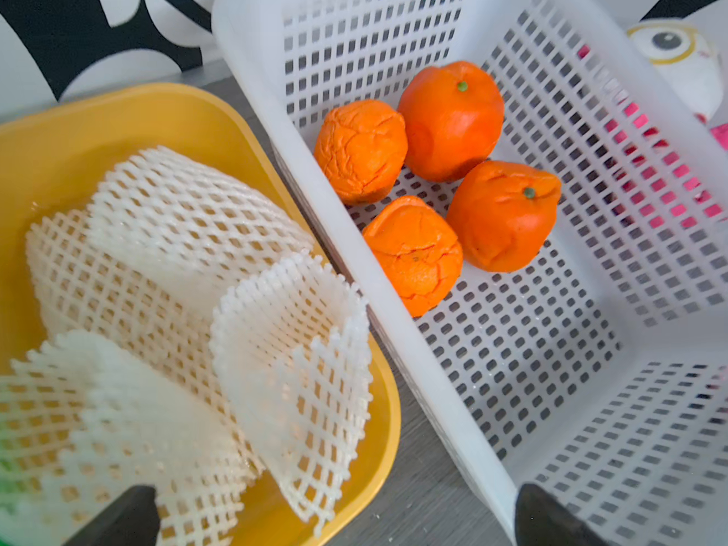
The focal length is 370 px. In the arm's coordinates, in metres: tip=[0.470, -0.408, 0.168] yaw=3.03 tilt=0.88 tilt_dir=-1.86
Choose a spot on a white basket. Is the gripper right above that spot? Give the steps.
White basket: at (591, 353)
Going straight down, the gripper lands at: (295, 491)
Gap right in the image ≈ 0.244 m
Gap up in the image ≈ 0.084 m
Image right, in the arm's axes = (cos(yaw), sin(yaw)) = (cos(3.03), sin(3.03)) = (-0.994, 0.111)
Image up, in the arm's axes = (-sin(yaw), cos(yaw)) = (-0.111, -0.994)
Move = gap right × image right + gap up × image up = 0.244 × (-0.994, 0.111) + 0.084 × (-0.111, -0.994) = (-0.252, -0.056) m
Goal = tip + move = (0.470, -0.408) + (-0.252, -0.056) = (0.218, -0.464) m
Distance to move = √((-0.252)² + (-0.056)²) = 0.258 m
Lined up (within 0.02 m)? 0.258 ≥ 0.02, so no
